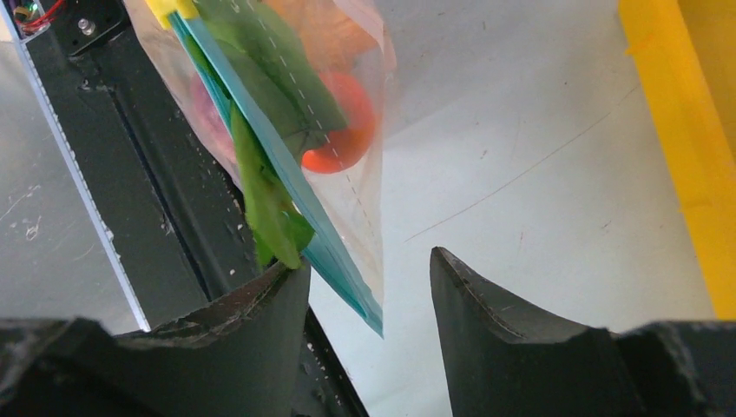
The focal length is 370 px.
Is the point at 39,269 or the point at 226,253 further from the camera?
the point at 39,269

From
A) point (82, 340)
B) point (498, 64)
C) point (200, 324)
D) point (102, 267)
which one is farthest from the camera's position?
point (102, 267)

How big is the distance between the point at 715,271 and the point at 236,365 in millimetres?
315

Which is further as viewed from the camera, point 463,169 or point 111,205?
point 111,205

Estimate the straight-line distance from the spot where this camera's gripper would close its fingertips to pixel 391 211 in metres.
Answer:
0.158

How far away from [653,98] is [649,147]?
0.036m

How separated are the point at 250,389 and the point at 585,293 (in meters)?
0.276

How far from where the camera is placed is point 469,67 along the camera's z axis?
0.309 m

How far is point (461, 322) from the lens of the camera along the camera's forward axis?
0.312 feet

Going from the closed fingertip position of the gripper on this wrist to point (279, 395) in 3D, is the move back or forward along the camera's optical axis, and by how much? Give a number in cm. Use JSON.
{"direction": "back", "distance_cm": 5.2}

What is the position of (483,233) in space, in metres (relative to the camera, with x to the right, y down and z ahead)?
(0.088, 0.018, 0.293)

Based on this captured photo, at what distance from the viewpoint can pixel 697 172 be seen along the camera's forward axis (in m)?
0.242

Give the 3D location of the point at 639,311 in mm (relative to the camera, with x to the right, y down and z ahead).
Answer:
(197, 74, 271)

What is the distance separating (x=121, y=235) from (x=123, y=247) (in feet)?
0.035

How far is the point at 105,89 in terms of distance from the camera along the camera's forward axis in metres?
0.349

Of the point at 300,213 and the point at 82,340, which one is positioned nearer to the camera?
the point at 82,340

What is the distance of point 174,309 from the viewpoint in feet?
1.029

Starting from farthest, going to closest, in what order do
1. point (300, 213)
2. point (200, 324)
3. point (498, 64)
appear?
point (498, 64) → point (300, 213) → point (200, 324)

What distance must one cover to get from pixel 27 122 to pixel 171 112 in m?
0.153

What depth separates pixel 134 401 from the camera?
0.143 ft

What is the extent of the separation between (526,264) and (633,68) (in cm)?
17.7

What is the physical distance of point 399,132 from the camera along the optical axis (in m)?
0.311

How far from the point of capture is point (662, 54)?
0.813 ft

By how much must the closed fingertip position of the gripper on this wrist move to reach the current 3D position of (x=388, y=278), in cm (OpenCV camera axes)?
(1.4, 3.8, 15.1)

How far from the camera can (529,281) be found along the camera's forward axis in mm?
284

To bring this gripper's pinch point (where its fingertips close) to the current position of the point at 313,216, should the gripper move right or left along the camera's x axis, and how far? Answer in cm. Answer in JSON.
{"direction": "left", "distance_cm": 1.8}

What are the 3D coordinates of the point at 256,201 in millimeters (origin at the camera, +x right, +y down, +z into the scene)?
(-33, -3, 109)
